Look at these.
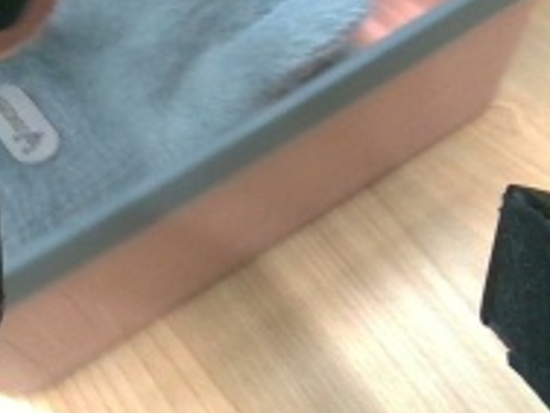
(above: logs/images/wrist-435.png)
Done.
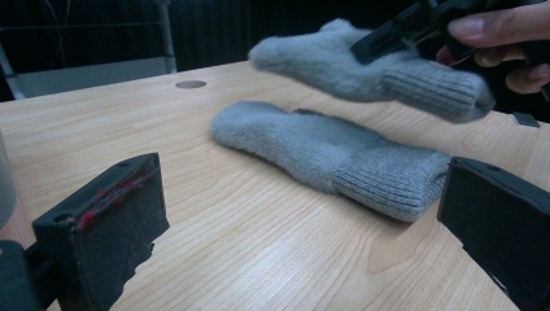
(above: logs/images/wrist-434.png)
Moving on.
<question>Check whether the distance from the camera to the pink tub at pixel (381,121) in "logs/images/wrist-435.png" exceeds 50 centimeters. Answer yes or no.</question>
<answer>no</answer>
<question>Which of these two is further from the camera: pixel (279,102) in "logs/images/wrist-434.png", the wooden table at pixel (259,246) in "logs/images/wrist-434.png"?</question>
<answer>pixel (279,102) in "logs/images/wrist-434.png"</answer>
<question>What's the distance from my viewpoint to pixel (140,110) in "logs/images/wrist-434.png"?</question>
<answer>35.8 centimeters</answer>
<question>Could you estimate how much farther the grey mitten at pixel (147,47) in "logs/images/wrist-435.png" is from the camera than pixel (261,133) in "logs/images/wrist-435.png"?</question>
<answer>5.3 centimeters</answer>
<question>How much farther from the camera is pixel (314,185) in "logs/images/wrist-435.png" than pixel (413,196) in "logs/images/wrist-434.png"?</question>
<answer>5.7 centimeters</answer>
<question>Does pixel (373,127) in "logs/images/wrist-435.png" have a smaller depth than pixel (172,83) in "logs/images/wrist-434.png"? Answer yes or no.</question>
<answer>yes</answer>
